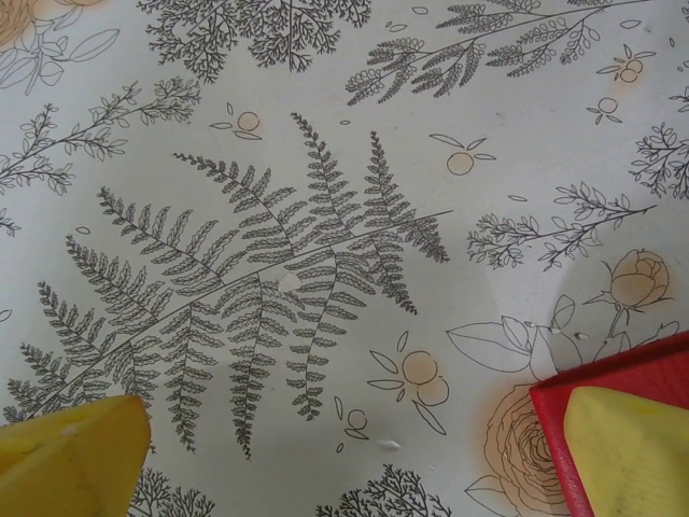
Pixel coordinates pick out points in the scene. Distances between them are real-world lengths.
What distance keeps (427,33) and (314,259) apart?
0.09 meters

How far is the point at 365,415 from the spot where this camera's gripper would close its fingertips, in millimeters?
36

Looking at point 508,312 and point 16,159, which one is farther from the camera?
point 16,159

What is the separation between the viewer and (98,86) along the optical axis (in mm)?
152

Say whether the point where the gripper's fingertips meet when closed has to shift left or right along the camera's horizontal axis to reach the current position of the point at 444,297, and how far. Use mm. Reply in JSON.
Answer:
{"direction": "right", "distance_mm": 28}

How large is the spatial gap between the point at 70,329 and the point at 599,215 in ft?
0.58

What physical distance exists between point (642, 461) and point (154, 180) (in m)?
0.15

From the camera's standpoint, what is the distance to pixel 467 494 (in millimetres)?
122

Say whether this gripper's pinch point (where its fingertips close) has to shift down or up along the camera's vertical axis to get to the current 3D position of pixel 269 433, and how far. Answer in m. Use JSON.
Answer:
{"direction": "down", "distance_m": 0.019}

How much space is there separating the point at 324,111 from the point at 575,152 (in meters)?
0.08

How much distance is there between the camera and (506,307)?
0.13 m

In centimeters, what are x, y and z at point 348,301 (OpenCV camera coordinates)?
(0.0, 1.3, 13.3)

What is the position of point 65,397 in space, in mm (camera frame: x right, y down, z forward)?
(-92, 45, 135)

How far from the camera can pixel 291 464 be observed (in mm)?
127

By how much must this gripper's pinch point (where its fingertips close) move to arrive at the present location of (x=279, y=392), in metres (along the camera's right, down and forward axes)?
(-0.023, 0.007, 0.037)

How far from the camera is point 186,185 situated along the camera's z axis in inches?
5.64

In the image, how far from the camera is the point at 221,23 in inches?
5.98

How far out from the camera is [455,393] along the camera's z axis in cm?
12.7

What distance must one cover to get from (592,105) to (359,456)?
0.14 m

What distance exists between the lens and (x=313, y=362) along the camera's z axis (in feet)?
0.43

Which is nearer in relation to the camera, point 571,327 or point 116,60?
point 571,327

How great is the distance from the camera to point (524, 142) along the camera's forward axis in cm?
13.7

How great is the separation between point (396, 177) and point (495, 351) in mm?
63

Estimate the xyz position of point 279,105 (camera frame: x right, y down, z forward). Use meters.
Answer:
(-0.024, -0.054, 0.145)
